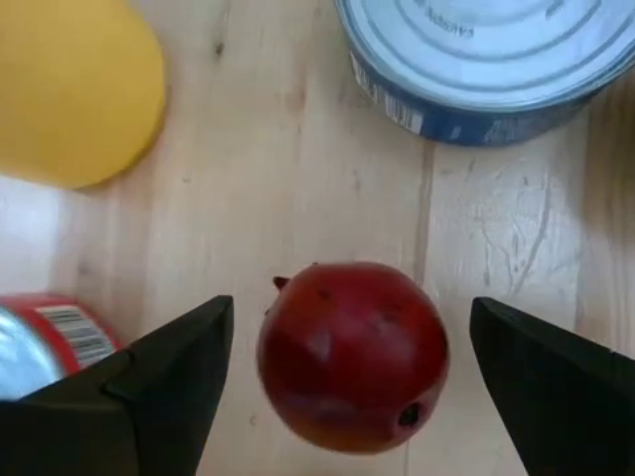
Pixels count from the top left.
The surface at <9, 28> appears at a camera distance of 9.4 cm.
The scene depth at the yellow bottle at <21, 86> is 10.2 cm.
The camera is separated from the surface at <201, 102> by 15.4 cm.
The picture puts the surface at <332, 236> at a depth of 14.1 cm.
The picture puts the blue-labelled can at <511, 53> at a depth of 10.6 cm.
Measured from the camera, the round dark-red fruit at <351, 356> is 8.8 cm away.
